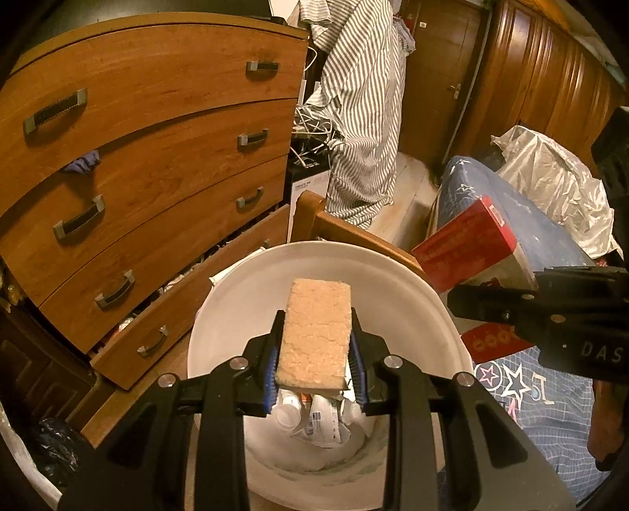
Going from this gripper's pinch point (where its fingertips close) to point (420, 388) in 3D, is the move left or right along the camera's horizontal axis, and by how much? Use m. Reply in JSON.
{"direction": "right", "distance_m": 0.031}

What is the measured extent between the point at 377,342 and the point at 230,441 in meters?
0.06

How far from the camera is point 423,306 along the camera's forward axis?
0.23m

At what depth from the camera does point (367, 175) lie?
3.668 ft

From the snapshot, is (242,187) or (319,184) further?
(319,184)

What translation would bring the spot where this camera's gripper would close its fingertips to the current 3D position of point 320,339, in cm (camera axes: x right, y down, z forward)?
(0.2, -0.6, -4.3)

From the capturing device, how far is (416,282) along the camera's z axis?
0.23 m

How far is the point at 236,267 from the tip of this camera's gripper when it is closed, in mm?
102

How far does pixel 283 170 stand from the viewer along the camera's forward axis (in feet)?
2.35

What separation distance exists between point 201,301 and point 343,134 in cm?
77.8

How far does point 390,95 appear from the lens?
1.07 m

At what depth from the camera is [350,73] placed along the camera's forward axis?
2.714ft

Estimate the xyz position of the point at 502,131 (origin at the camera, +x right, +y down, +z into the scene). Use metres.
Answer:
(1.477, -1.041, 1.281)

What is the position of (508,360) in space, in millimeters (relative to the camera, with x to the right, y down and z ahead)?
(239, 122, 210)

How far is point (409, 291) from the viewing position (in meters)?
0.24

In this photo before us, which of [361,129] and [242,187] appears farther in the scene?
[361,129]

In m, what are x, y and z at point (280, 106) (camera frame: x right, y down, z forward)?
(-0.093, -0.405, 0.530)

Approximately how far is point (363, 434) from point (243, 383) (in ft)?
0.87

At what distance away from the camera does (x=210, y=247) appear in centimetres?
59.7

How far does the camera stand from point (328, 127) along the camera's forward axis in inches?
32.19

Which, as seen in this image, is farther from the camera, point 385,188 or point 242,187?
point 385,188

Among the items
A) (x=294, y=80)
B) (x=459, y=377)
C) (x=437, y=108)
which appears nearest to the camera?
(x=459, y=377)

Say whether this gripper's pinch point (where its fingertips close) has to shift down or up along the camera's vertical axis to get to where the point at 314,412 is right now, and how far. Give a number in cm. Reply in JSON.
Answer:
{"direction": "down", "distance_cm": 14.5}

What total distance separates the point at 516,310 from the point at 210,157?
53.6cm

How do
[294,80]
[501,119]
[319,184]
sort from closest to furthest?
[294,80]
[319,184]
[501,119]

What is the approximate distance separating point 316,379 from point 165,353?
712mm

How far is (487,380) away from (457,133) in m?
2.32
